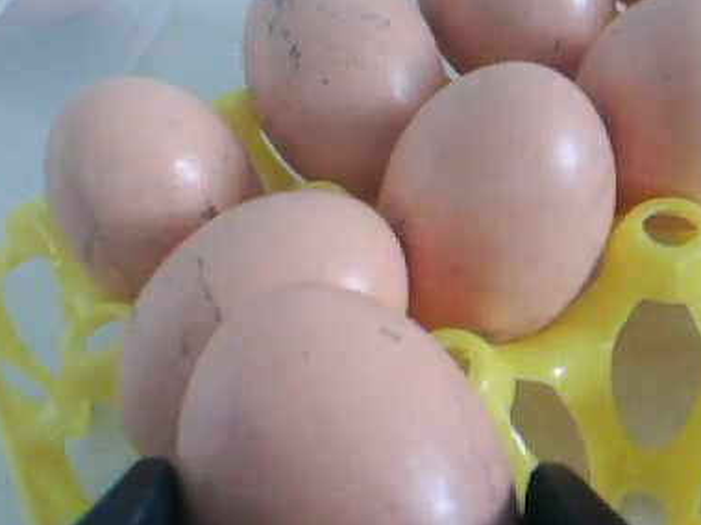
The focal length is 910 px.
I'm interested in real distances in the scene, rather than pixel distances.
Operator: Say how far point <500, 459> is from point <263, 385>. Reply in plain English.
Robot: From point <500, 459> to point <263, 385> it is 30 millimeters.
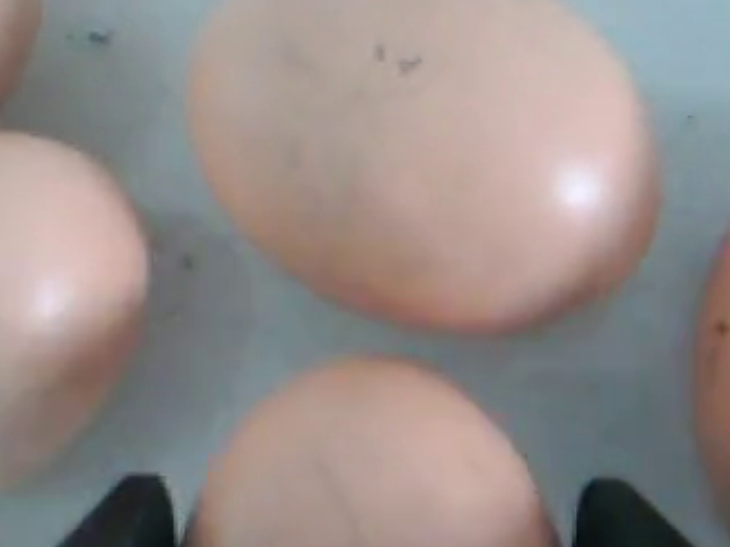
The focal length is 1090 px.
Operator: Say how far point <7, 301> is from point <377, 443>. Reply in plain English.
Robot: From point <7, 301> to point <377, 443> it is 46 millimeters.
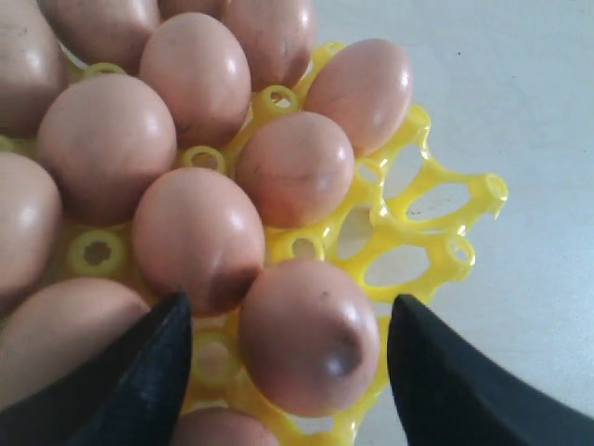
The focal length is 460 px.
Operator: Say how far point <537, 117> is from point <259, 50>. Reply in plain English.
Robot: From point <537, 117> to point <259, 50> it is 225 millimeters.
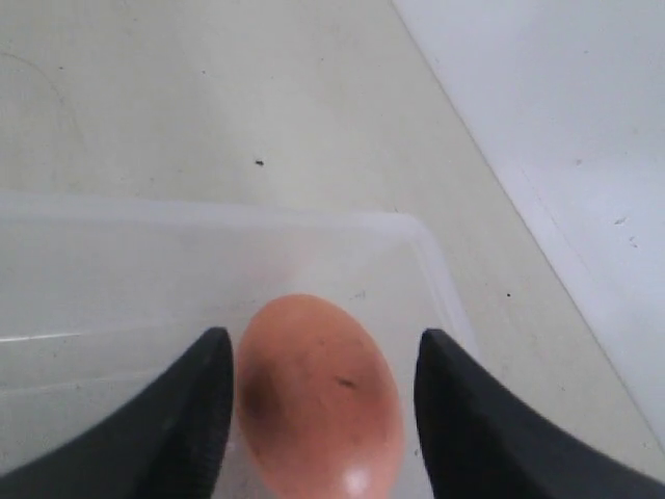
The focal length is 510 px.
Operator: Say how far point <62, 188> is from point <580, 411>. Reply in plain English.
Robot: From point <62, 188> to point <580, 411> it is 237 millimeters.
